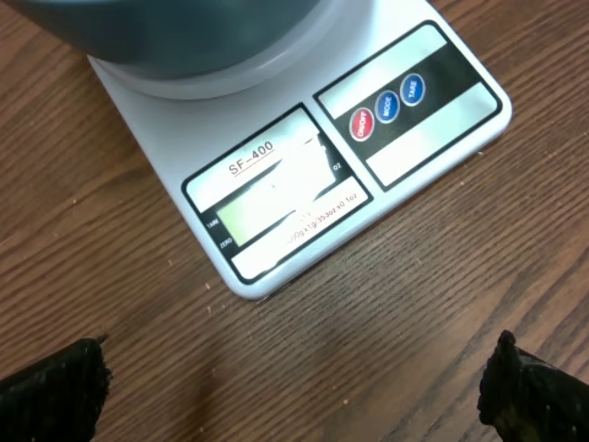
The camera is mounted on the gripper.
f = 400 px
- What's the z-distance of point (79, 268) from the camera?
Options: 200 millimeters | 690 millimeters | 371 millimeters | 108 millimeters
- 200 millimeters
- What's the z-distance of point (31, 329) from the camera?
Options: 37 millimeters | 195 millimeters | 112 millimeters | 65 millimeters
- 195 millimeters
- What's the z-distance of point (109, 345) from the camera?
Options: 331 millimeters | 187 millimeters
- 187 millimeters
